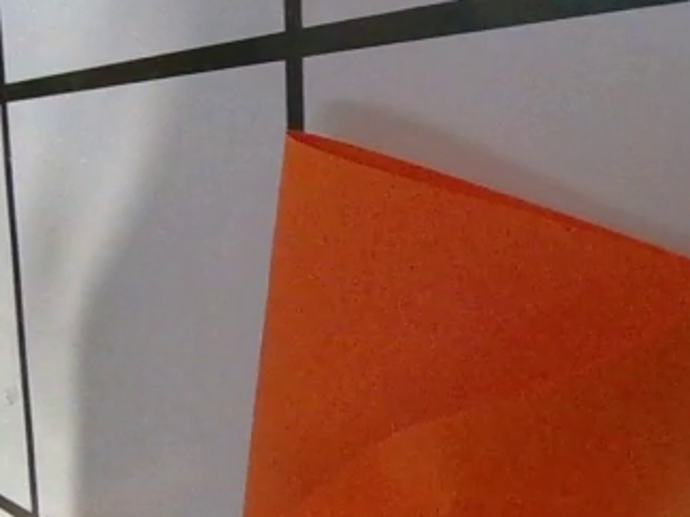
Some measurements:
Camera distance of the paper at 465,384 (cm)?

roughly 9.8 cm

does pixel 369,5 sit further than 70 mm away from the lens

yes

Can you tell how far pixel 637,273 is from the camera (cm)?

roughly 8.3 cm

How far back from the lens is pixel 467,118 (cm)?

roughly 10.0 cm

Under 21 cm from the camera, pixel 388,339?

yes

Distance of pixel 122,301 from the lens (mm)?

roughly 164 mm

